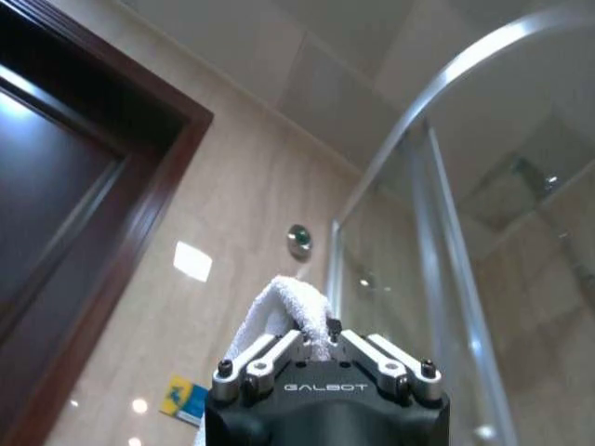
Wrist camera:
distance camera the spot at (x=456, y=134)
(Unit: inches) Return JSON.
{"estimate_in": 48.6}

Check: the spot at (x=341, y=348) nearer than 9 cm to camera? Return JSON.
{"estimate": false}

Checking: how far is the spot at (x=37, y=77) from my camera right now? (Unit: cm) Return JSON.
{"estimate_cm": 100.5}

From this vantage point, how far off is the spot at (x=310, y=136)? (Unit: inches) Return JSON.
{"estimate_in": 55.0}

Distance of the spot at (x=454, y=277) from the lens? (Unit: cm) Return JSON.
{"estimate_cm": 55.9}

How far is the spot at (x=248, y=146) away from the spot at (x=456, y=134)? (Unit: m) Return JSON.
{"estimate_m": 0.847}

